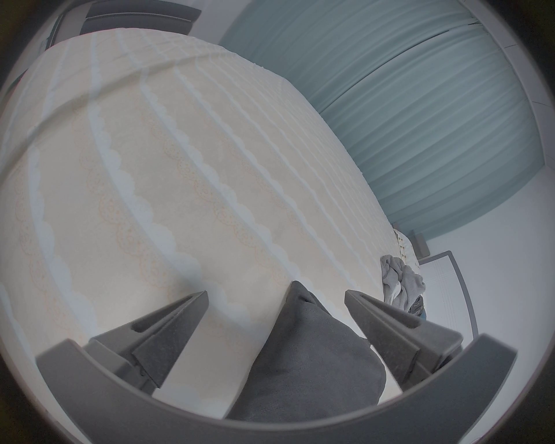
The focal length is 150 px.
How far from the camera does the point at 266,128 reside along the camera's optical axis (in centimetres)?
26.7

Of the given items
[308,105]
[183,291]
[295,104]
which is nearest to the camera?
[183,291]

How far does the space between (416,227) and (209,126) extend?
6.408 ft

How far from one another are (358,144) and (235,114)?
1305mm

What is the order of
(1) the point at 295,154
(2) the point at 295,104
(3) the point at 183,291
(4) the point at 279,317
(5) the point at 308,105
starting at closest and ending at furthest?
(3) the point at 183,291 → (4) the point at 279,317 → (1) the point at 295,154 → (2) the point at 295,104 → (5) the point at 308,105

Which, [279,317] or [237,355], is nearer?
[237,355]

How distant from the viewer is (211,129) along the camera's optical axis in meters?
0.170

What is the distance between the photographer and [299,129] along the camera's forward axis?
402 mm

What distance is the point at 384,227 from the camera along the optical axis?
2.508 ft

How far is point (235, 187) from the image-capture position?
0.162 m

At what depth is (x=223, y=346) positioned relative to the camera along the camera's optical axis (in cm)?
9.1

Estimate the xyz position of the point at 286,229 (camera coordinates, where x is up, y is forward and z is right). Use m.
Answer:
(-0.008, 0.189, 0.011)

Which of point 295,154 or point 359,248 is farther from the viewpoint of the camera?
point 359,248

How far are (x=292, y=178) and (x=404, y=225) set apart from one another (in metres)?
1.738

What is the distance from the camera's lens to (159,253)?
0.299 feet

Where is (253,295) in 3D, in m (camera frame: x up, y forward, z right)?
(-0.066, 0.127, -0.021)

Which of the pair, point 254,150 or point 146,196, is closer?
point 146,196

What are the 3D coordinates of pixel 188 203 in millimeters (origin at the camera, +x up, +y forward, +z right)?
(16, 120, -78)

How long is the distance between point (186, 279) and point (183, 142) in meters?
0.140

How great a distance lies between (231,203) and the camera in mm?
151

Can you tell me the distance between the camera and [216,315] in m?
0.100

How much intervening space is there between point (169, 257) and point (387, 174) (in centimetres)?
156.7

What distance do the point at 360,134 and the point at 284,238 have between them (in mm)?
1389
